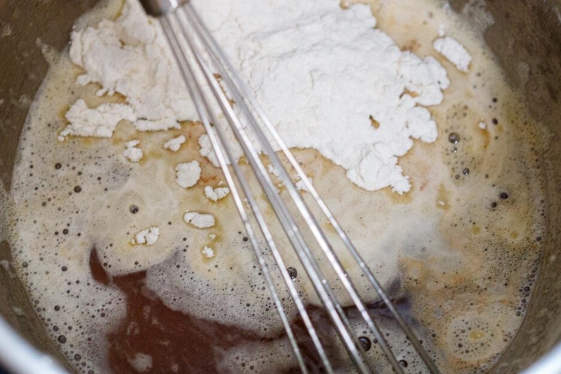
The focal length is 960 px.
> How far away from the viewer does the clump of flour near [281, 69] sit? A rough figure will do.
The clump of flour near [281, 69] sits about 278 mm away.
